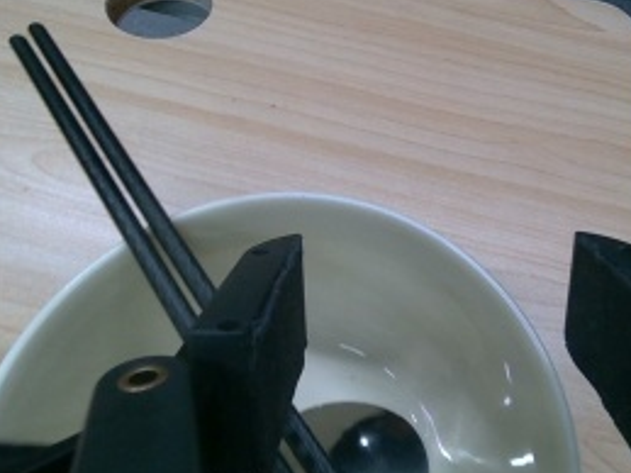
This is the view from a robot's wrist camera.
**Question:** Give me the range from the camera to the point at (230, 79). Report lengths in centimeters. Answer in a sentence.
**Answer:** From the viewpoint of this photo, the point at (230, 79) is 25.1 centimeters away.

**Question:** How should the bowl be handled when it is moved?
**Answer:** It should be gripped gently by the rim and kept level so that its contents do not fall out.

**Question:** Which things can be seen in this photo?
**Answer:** A pale bowl, a pair of black chopsticks, a glossy dark rounded object, a wood-grain tabletop with a round hole, and black gripper parts are in view.

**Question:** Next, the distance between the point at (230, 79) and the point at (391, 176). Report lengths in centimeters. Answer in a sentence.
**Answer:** The real-world distance between the point at (230, 79) and the point at (391, 176) is approximately 8.9 centimeters.

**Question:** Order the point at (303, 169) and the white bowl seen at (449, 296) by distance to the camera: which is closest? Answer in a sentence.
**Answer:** From the camera's viewpoint, the closer of the point at (303, 169) and the white bowl seen at (449, 296) is the white bowl seen at (449, 296).

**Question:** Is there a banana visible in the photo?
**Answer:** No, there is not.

